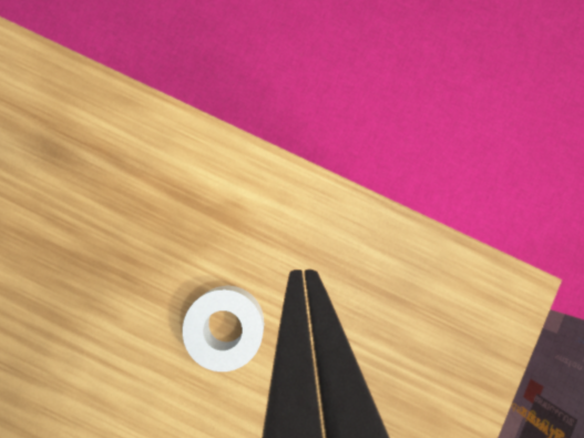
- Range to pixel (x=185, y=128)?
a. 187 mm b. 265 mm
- b. 265 mm
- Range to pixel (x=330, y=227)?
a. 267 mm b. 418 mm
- a. 267 mm
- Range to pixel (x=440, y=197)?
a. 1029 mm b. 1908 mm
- a. 1029 mm
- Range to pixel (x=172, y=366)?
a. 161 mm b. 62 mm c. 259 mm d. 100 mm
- c. 259 mm
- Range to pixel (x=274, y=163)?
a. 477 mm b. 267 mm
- b. 267 mm
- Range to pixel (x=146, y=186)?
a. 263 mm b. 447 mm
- a. 263 mm
